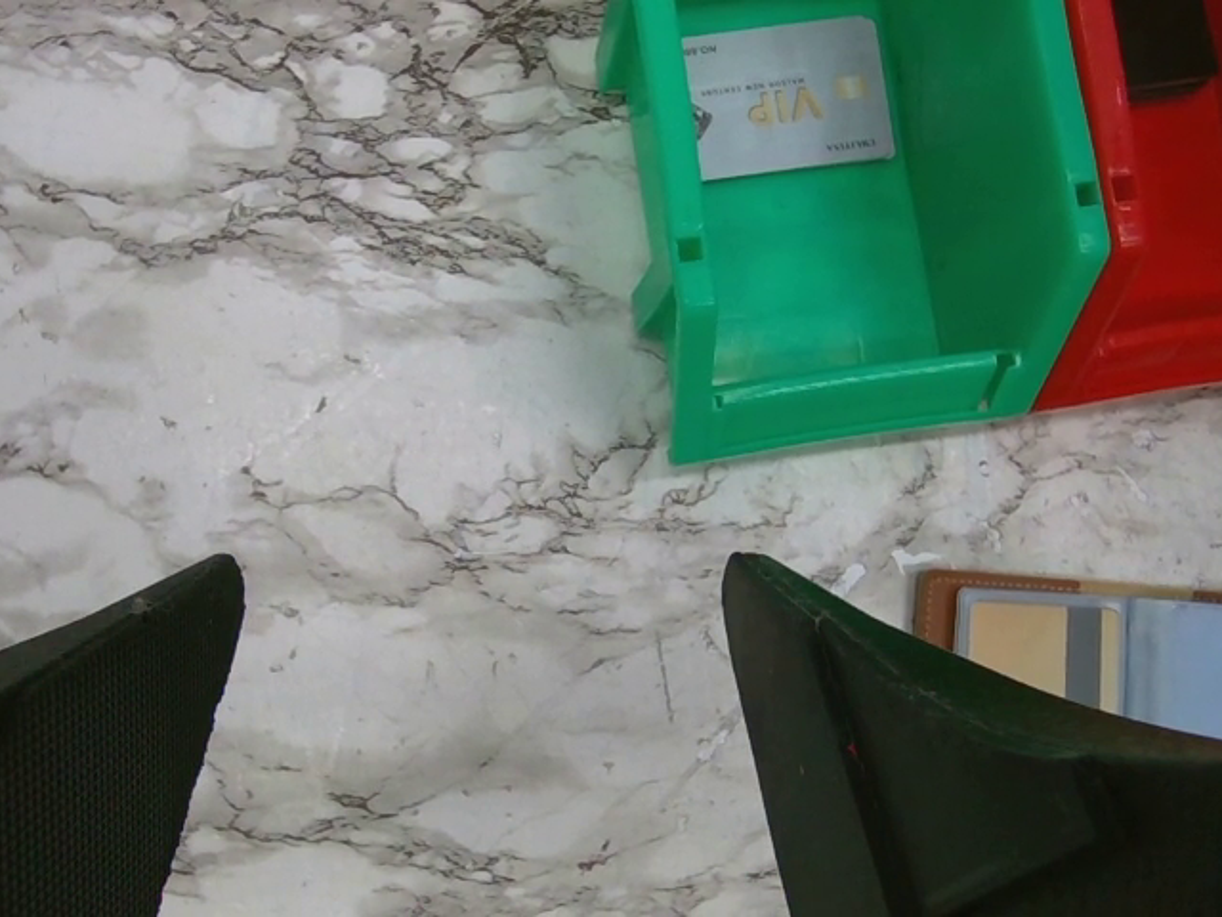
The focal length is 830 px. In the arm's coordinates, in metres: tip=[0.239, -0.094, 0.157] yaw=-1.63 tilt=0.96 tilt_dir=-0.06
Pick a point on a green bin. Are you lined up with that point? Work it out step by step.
Green bin: pixel (867, 285)
Going straight down, the gripper lands at: (496, 556)
Offset right in the image ≈ 0.134 m
Offset up in the image ≈ 0.098 m
Image right, in the arm's axes = (cos(yaw), sin(yaw)) = (cos(-1.63), sin(-1.63)) = (-0.059, -0.998)
Image up, in the arm's axes = (-sin(yaw), cos(yaw)) = (0.998, -0.059)
Move = offset right × image right + offset up × image up = 0.134 × (-0.059, -0.998) + 0.098 × (0.998, -0.059) = (0.090, -0.140) m
Target = tip + move = (0.239, -0.094) + (0.090, -0.140) = (0.329, -0.234) m
Length of the move = √(0.090² + (-0.140)²) = 0.166 m
Lined up (within 0.02 m)? 0.166 ≥ 0.02, so no
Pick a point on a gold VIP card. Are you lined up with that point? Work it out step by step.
Gold VIP card: pixel (787, 81)
Going straight down, the gripper lands at: (496, 556)
Offset right in the image ≈ 0.105 m
Offset up in the image ≈ 0.172 m
Image right, in the arm's axes = (cos(yaw), sin(yaw)) = (cos(-1.63), sin(-1.63)) = (-0.059, -0.998)
Image up, in the arm's axes = (-sin(yaw), cos(yaw)) = (0.998, -0.059)
Move = offset right × image right + offset up × image up = 0.105 × (-0.059, -0.998) + 0.172 × (0.998, -0.059) = (0.165, -0.115) m
Target = tip + move = (0.239, -0.094) + (0.165, -0.115) = (0.404, -0.209) m
Length of the move = √(0.165² + (-0.115)²) = 0.201 m
Lined up (within 0.02 m)? 0.201 ≥ 0.02, so no
